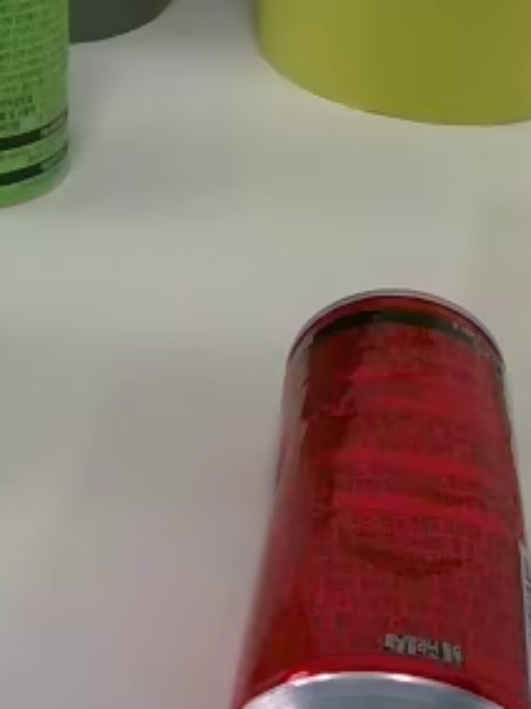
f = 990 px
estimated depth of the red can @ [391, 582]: 16cm
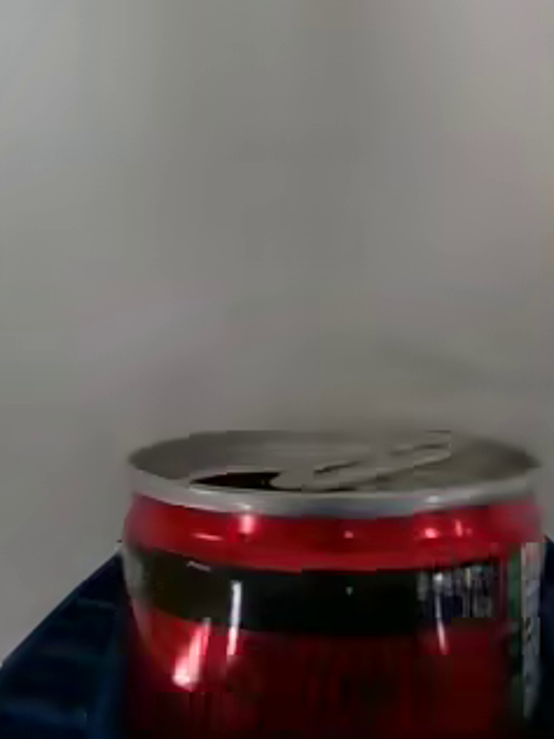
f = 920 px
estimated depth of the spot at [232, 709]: 11cm
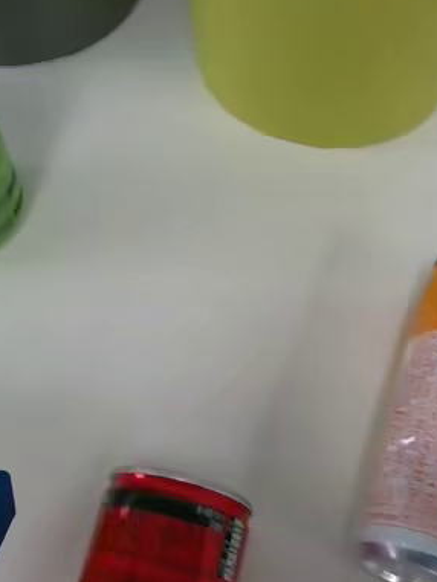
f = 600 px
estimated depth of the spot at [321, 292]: 29cm
